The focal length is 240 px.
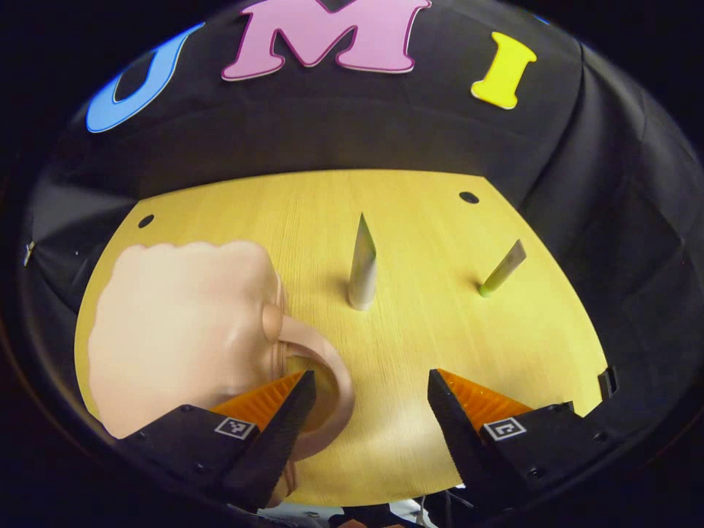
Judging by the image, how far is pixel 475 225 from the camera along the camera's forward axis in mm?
469

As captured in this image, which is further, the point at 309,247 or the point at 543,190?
the point at 543,190

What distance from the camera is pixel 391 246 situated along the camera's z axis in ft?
1.369

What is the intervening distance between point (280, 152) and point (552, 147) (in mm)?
782

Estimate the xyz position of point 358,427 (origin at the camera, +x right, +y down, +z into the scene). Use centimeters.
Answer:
(0.2, 22.9, 22.5)

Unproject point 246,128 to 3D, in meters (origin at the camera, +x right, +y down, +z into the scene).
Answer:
(-0.235, -0.329, 0.390)

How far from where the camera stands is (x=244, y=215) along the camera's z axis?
0.462 metres

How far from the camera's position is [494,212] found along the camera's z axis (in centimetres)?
50.6

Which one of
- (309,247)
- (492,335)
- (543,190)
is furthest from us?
(543,190)

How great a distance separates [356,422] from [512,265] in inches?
12.31

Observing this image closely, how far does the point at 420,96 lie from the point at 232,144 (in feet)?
1.407

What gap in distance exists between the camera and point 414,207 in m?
0.494

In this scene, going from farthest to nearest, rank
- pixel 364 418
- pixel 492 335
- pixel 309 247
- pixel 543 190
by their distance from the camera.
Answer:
pixel 543 190
pixel 309 247
pixel 492 335
pixel 364 418

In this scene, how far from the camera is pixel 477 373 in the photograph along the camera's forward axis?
26.8 centimetres

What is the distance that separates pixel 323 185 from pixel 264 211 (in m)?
0.159

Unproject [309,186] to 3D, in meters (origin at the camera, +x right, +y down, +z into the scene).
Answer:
(-0.103, -0.207, 0.524)

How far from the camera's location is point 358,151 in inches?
19.90

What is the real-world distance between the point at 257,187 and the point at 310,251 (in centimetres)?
27.6

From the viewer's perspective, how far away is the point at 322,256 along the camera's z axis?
399mm

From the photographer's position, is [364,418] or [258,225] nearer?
[364,418]

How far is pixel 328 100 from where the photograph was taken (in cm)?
36.3

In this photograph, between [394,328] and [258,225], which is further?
[258,225]

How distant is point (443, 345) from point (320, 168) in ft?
1.705
